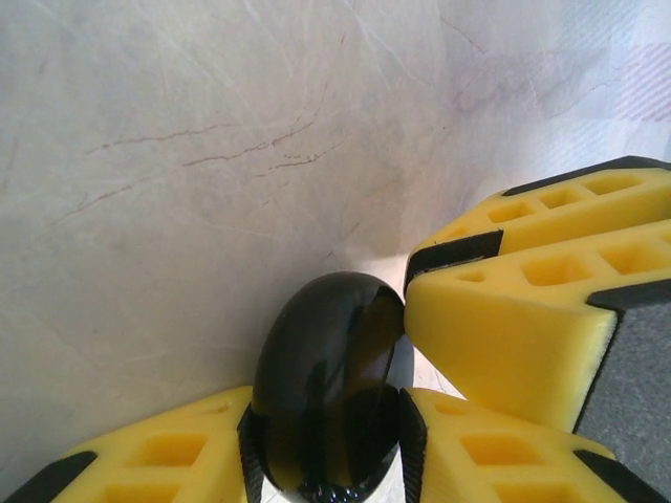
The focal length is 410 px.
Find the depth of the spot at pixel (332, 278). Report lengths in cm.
8.7
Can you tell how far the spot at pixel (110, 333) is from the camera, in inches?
2.6
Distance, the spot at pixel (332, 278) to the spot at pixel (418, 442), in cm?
3.5
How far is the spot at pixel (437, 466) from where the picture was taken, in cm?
6.4
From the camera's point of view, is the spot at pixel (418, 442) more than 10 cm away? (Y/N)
N
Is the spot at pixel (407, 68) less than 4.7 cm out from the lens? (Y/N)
N
